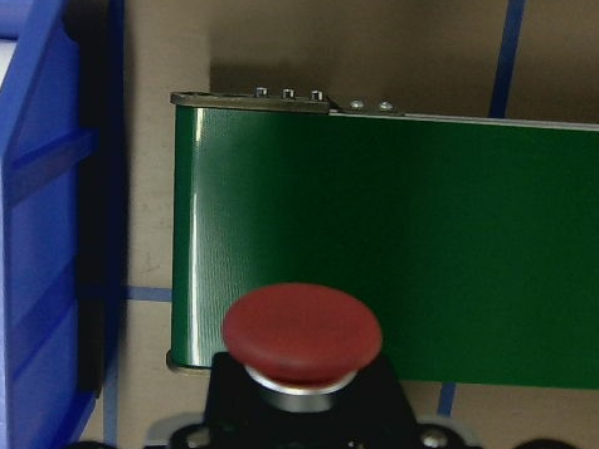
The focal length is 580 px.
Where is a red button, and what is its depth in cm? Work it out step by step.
Pixel: (303, 333)
Edges: (223, 323), (380, 345)
Size in pixels = √((380 - 223)² + (345 - 323)²) = 159 px
Real size ≈ 3.8 cm
Distance = focal length · real size / size in pixels = 580 · 3.8 / 159 = 13.9 cm
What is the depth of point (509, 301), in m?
0.310
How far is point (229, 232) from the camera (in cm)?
30.0
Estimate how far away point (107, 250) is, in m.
0.376
